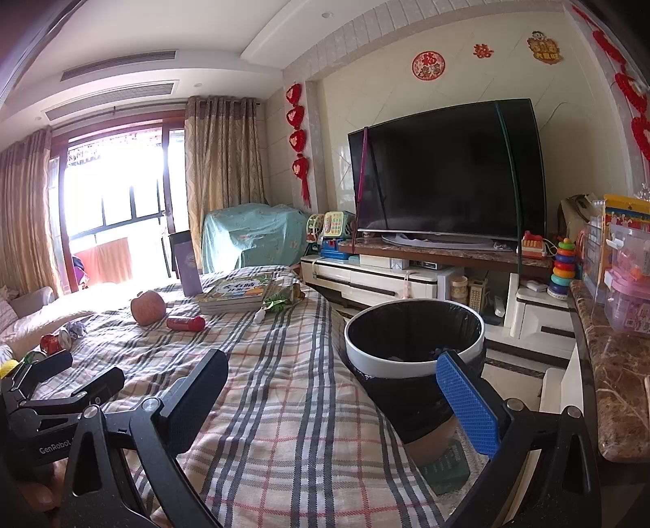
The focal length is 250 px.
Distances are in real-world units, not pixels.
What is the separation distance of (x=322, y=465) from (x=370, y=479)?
0.135 feet

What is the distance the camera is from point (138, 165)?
2672 mm

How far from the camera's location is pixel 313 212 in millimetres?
2167

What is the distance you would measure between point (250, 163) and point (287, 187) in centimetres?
59.9

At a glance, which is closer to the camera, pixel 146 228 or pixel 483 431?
pixel 483 431

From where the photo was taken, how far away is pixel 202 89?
1.838 metres

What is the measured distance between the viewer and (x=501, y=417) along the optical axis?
0.055m

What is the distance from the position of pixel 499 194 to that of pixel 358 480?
1247 mm

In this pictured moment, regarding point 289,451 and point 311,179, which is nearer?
point 289,451

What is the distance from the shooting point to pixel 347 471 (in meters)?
0.157

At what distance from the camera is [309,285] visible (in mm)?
2005

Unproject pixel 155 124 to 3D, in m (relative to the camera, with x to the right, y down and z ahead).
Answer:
(-1.976, -1.749, 1.910)

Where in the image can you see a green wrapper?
(280,298)

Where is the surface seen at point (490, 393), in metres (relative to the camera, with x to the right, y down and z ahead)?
(0.056, 0.040, 0.068)

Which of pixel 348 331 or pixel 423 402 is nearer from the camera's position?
pixel 423 402

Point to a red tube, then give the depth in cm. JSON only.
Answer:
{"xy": [186, 323], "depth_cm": 42.6}

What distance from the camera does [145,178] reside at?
2892mm

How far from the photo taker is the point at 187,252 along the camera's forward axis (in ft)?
2.103

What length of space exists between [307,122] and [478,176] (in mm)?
1587
